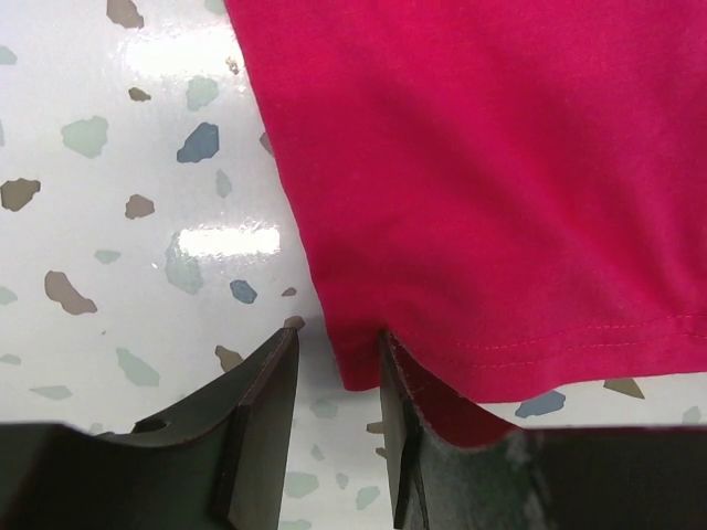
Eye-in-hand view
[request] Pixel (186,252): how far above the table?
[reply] It's 0.0 cm up.
